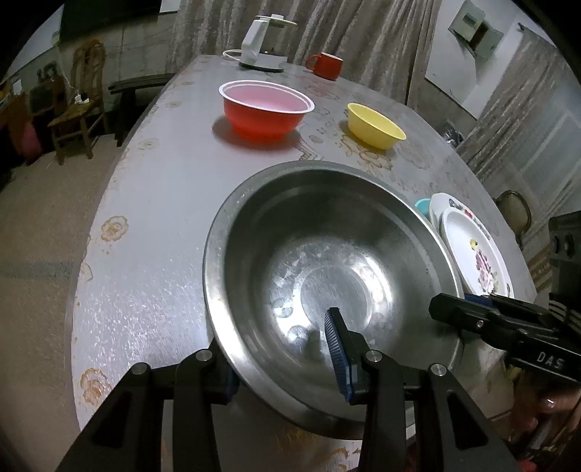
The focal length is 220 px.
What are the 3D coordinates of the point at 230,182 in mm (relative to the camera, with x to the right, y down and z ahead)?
(-54, -66, 194)

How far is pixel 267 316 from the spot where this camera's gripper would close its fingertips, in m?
0.01

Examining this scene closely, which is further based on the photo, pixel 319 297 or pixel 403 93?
pixel 403 93

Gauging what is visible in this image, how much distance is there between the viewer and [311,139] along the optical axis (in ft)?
0.90

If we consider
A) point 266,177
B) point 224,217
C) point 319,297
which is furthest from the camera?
point 319,297

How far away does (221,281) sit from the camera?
90 mm

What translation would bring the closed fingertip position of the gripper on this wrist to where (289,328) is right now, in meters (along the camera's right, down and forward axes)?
(0.001, 0.012, 0.006)

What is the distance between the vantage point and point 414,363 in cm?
11.9

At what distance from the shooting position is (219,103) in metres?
0.28

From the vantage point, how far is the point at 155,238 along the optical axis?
0.15m

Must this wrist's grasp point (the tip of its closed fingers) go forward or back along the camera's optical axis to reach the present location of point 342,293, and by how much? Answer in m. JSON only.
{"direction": "forward", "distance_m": 0.028}

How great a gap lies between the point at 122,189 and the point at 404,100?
2110 mm

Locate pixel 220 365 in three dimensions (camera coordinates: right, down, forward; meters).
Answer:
(-0.026, 0.042, 0.074)

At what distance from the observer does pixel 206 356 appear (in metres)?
0.07

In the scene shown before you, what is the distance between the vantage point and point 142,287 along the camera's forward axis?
4.95 inches

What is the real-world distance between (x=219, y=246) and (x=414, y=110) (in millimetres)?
2181

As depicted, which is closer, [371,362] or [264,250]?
[371,362]

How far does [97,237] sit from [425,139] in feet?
2.48

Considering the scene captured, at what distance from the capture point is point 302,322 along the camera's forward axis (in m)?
0.14

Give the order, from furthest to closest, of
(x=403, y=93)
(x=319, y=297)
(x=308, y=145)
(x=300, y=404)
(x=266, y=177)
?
(x=403, y=93), (x=308, y=145), (x=319, y=297), (x=266, y=177), (x=300, y=404)

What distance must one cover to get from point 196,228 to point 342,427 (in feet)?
0.52

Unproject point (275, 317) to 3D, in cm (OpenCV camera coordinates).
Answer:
(-0.8, 4.0, 13.6)

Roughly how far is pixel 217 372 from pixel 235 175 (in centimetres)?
17.7

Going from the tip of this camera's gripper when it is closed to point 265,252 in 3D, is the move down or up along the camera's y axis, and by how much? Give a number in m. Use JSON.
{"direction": "up", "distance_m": 0.035}

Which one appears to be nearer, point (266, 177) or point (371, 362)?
point (371, 362)

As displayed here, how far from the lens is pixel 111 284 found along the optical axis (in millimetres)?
118

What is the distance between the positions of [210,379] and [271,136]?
0.24 metres
